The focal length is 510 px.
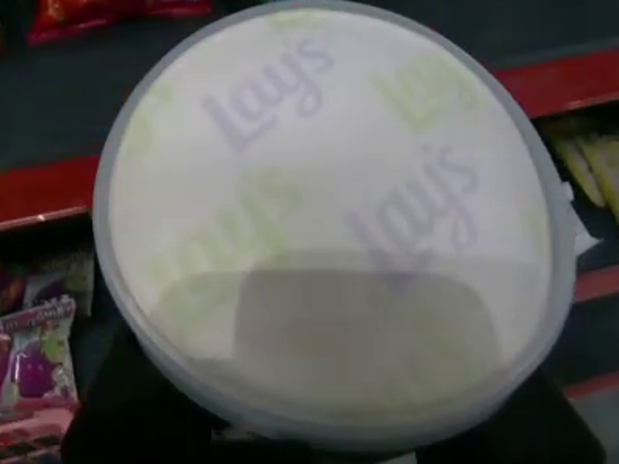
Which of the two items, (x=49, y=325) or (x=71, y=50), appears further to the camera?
(x=49, y=325)

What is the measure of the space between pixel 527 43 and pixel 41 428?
0.502 m

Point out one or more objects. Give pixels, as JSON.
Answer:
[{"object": "pale translucent lid", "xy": [333, 221]}]

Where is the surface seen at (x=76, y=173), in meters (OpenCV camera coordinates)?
(-0.163, -0.040, 0.343)

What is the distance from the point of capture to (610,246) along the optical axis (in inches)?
31.48

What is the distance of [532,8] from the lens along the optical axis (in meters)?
0.436

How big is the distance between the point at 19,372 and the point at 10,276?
0.175 m

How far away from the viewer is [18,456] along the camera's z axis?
1.464 ft

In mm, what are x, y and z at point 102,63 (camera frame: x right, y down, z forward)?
(-173, -140, 411)

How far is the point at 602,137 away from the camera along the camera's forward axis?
917mm

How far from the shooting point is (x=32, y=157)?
13.31 inches

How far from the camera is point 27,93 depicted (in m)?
0.388

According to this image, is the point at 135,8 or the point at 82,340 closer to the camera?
the point at 135,8

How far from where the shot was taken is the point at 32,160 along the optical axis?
1.106 feet

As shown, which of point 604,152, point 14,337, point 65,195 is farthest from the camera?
point 604,152

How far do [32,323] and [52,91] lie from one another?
1.367 ft

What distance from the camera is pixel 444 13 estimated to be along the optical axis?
434mm
